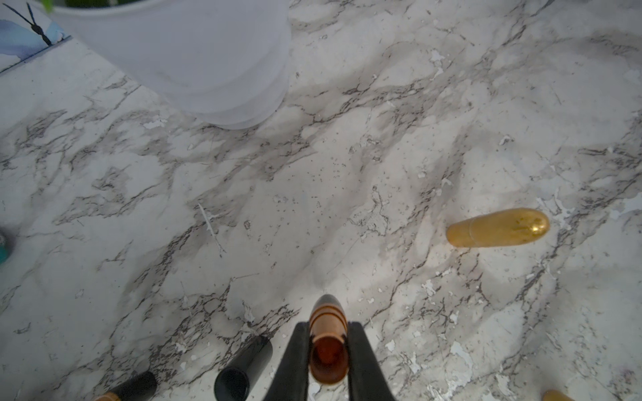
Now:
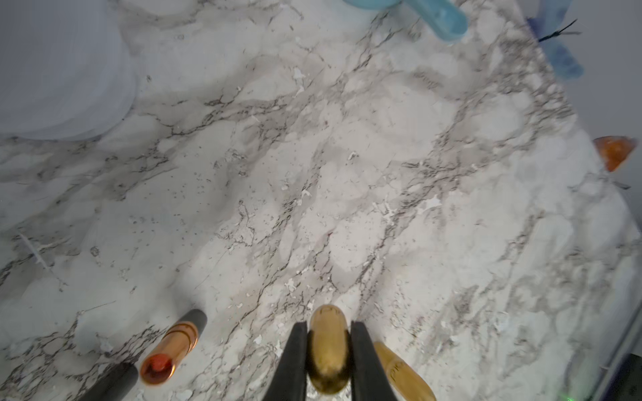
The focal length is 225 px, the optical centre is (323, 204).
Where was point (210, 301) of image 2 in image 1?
[341, 290]
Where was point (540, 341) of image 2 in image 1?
out of view
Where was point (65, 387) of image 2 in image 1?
[216, 346]
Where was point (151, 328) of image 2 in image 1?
[286, 306]
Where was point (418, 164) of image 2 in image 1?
[606, 151]
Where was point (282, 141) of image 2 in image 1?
[418, 126]
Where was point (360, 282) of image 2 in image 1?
[523, 299]
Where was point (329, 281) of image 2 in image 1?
[478, 291]
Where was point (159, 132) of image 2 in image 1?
[303, 120]
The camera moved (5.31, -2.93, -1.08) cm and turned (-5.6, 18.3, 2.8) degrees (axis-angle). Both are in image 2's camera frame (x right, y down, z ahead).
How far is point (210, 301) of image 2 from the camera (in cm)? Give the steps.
In image 1: (341, 290)
Lens distortion: small
Without the rotation = (341, 290) rotated by (5.6, -18.3, -2.8) degrees = (272, 268)
Parallax in x = 272 - 210 = 62 px
Pixels from centre = 272 - 323 = -51 px
Depth = (focal length · move right - pixels from centre · move ahead) / parallax = (225 · 5.31 - (-51) · (-1.08)) / 62 = (1194.75 - 55.08) / 62 = 1139.67 / 62 = 18.4 cm
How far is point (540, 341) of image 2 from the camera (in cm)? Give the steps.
In image 1: out of view, so can't triangulate
Estimated depth ≈ 27.4 cm
